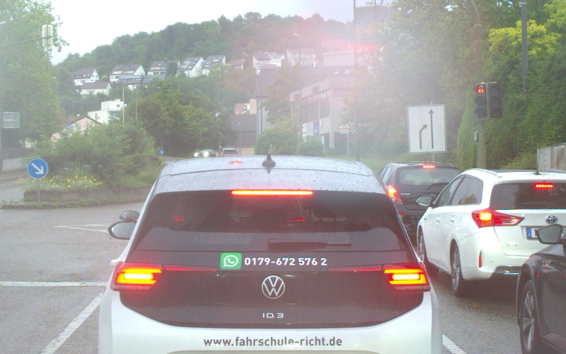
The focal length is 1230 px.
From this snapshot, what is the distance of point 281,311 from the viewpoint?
18.9ft

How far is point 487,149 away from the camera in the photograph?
33.9m

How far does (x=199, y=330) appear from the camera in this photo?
227 inches

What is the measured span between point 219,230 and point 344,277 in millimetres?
639

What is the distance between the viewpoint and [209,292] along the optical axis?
5808 millimetres

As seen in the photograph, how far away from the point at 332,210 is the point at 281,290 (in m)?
0.47

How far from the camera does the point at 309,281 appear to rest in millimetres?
5826

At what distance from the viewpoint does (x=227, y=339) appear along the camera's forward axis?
18.7 feet

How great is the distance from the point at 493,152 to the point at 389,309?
23969mm

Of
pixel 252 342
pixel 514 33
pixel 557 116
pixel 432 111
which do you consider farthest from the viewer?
pixel 514 33

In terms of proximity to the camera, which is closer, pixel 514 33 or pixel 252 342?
pixel 252 342

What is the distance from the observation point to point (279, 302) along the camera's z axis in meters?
5.78

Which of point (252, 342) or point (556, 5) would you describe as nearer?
point (252, 342)

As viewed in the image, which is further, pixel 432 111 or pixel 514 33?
pixel 514 33

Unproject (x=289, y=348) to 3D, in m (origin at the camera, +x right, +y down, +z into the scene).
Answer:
(0.03, 0.79, 5.73)

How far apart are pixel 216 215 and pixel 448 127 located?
3564 cm

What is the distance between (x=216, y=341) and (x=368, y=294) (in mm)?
747

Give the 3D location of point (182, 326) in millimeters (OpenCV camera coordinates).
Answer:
(-470, 697, 5736)

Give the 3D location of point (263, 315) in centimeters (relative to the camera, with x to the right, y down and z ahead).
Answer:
(-9, 65, 577)

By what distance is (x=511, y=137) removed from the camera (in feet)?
107

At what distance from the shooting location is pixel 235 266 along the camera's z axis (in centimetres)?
579

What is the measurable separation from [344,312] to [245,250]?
55cm

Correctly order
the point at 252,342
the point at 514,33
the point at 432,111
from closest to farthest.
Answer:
the point at 252,342
the point at 432,111
the point at 514,33
